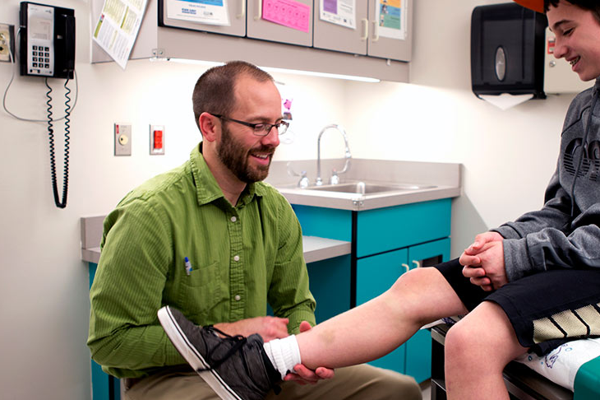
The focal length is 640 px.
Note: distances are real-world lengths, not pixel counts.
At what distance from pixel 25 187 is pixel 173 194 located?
87cm

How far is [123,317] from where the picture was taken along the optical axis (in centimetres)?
139

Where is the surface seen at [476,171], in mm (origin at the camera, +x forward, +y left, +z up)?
(3071, -857, 138)

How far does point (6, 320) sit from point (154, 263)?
0.98m

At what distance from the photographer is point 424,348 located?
9.56 ft

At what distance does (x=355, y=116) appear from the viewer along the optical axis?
11.5 feet

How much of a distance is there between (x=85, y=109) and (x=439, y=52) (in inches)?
68.4

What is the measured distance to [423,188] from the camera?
10.2ft

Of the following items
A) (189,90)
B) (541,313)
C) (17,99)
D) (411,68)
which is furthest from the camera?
(411,68)

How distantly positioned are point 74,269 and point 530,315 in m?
1.63

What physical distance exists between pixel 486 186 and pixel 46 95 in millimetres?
1965

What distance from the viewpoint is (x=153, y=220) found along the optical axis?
4.73 ft

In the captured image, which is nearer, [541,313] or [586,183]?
[541,313]

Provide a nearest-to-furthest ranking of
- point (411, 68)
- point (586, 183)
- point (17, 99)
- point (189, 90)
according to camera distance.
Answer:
point (586, 183) < point (17, 99) < point (189, 90) < point (411, 68)

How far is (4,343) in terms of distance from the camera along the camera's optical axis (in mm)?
2134

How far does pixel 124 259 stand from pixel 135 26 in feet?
3.28

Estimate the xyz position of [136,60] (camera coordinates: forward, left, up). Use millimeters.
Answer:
(2324, 586, 500)

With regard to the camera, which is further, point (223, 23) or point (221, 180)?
point (223, 23)

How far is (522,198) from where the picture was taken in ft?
9.61

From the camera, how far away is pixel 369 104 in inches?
135

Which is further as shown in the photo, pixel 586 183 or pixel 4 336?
pixel 4 336

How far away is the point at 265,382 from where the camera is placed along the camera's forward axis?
1.34 metres

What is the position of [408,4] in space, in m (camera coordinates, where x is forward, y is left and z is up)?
(3.13, -0.53, 0.97)
